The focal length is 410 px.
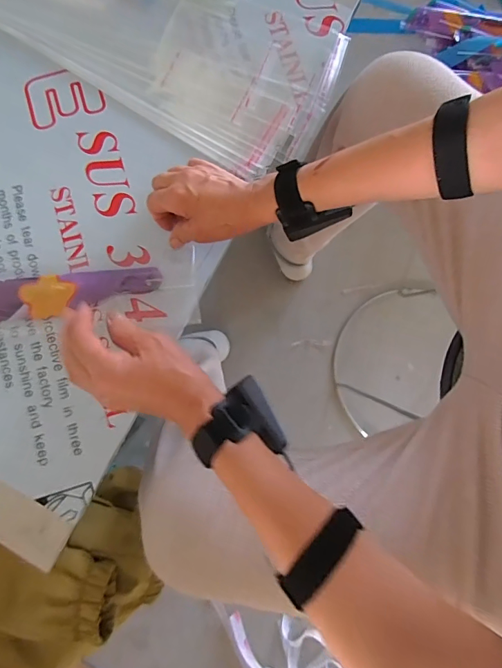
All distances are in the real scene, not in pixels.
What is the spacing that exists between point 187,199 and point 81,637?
48.6 cm

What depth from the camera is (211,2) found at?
17.54 inches

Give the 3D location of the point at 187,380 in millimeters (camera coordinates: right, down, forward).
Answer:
(-56, 35, 359)

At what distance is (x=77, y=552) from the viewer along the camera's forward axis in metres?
0.52

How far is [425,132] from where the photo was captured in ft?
0.95

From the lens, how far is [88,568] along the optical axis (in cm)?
51.5

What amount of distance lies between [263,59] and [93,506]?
0.60 metres

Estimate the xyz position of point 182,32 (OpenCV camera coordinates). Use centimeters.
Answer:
(-8.4, -37.3, 44.2)

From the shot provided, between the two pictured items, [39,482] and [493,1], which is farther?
[493,1]

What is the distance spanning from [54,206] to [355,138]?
1.267ft

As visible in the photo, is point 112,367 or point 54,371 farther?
point 54,371

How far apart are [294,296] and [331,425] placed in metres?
0.27

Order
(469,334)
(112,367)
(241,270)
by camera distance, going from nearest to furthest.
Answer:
(112,367) → (469,334) → (241,270)

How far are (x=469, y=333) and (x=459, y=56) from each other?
2.166ft

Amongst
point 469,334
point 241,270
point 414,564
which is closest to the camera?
point 414,564

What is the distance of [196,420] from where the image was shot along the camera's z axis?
0.35 m

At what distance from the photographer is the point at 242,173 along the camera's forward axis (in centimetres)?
45.6

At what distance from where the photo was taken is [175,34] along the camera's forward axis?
0.44 meters

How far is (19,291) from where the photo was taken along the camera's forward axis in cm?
43.4

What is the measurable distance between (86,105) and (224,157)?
7.26 inches

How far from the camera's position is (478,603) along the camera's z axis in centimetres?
39.5

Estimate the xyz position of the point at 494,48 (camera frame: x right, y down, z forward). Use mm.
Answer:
(484, -571, 755)
